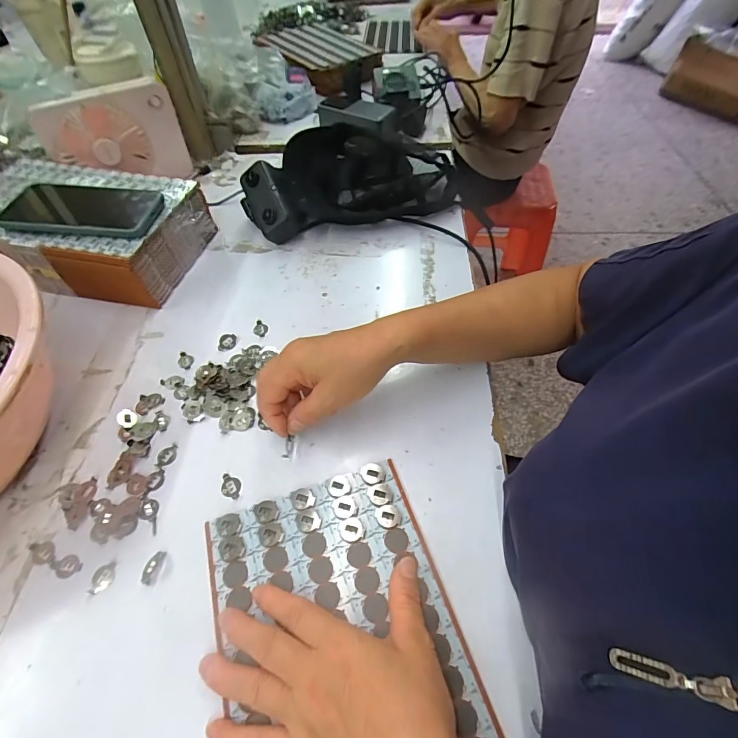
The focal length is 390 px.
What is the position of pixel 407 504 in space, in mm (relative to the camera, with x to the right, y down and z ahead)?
(31, 109, 319)

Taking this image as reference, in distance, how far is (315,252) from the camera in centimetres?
51.1

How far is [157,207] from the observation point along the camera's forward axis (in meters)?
0.437

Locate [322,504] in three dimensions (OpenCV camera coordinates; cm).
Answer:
(-3.7, 10.9, 31.8)

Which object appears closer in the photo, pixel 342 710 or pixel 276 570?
pixel 342 710

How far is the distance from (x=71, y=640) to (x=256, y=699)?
0.485ft

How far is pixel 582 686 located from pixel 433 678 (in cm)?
7.6

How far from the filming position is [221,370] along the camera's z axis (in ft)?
1.311

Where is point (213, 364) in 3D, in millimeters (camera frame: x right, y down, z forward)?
(-161, -5, 407)

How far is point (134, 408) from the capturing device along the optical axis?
37.8 centimetres

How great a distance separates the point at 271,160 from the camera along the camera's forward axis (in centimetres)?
68.6

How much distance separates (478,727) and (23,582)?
13.26 inches

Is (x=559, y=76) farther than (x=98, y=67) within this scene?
Yes

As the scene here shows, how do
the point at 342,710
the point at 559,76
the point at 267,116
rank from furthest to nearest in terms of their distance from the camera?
1. the point at 559,76
2. the point at 267,116
3. the point at 342,710

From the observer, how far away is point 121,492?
1.086 ft

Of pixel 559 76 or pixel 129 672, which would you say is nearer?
pixel 129 672

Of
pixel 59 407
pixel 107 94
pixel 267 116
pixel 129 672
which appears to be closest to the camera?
pixel 129 672

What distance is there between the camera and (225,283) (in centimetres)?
47.8

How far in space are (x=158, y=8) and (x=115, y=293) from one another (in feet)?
1.262

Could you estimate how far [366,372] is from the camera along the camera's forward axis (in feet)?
1.009

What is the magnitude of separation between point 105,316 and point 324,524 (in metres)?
0.358

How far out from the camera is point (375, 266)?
0.491 m

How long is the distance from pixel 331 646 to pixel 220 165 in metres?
0.701
